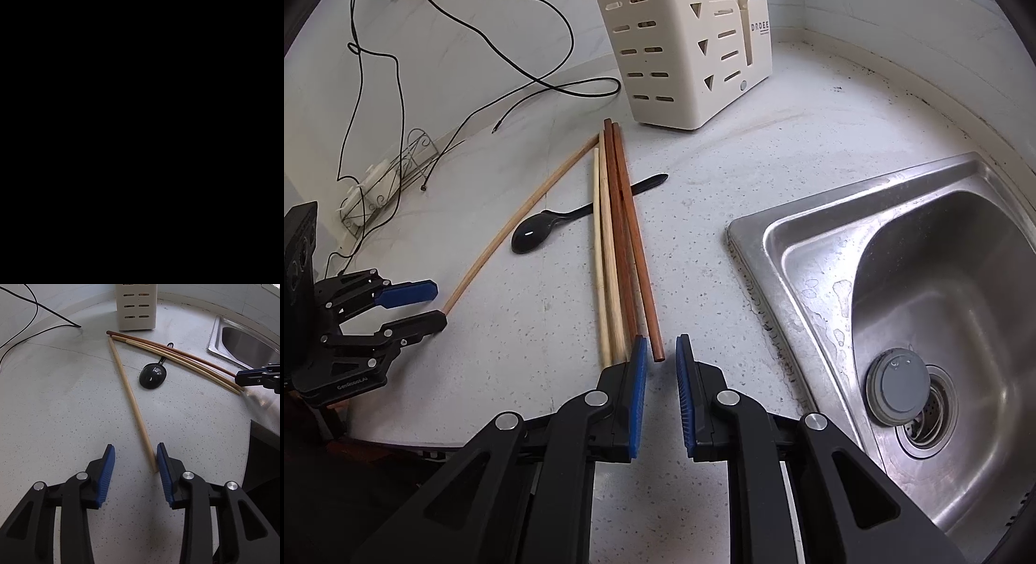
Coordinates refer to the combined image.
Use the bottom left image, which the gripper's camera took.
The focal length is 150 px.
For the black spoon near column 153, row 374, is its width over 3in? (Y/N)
N
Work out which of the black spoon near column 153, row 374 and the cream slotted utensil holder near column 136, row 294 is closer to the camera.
the black spoon
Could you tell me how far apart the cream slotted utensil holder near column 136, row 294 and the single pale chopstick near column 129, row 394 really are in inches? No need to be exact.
8in
